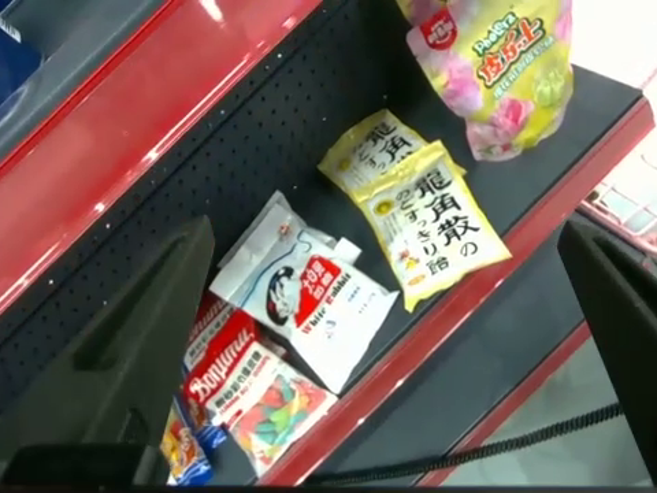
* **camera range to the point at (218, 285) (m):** 0.590
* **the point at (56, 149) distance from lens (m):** 0.189
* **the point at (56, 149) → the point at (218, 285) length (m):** 0.412
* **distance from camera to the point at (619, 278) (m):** 0.097
